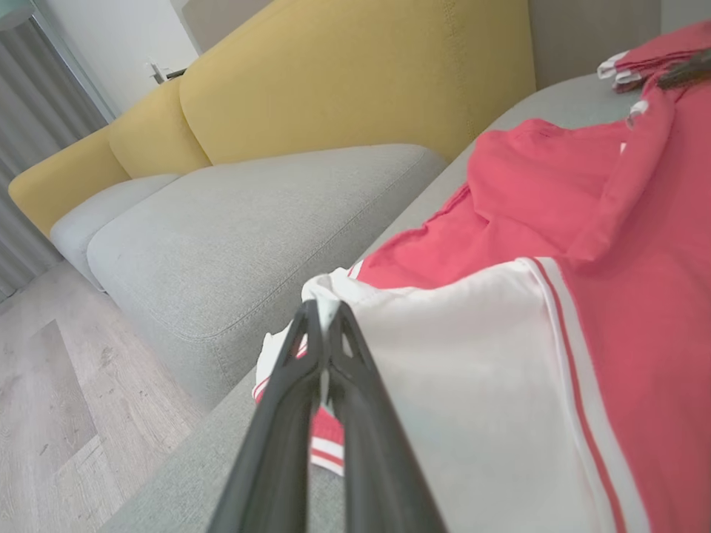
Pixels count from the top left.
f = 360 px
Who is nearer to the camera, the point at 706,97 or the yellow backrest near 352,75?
the point at 706,97
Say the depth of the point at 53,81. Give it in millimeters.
2529 mm
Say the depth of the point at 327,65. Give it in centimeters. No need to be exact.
78 cm
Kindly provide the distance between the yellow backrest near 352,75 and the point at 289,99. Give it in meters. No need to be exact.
0.23 m
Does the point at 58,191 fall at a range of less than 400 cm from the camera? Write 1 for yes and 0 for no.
1
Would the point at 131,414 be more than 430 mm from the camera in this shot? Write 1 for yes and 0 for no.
1
